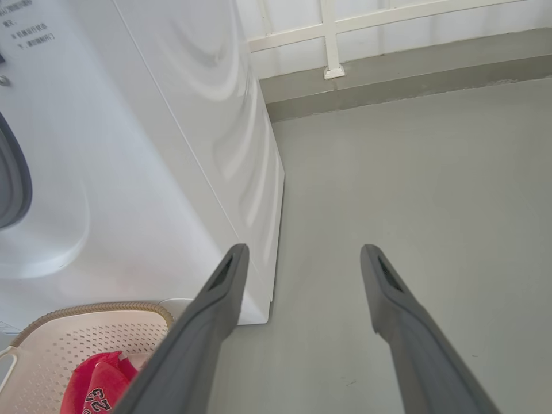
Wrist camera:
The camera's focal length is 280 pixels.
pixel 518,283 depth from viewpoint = 43 cm
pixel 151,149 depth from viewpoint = 25 cm
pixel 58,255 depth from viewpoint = 40 cm
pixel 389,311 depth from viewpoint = 8 cm
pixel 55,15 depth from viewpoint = 19 cm
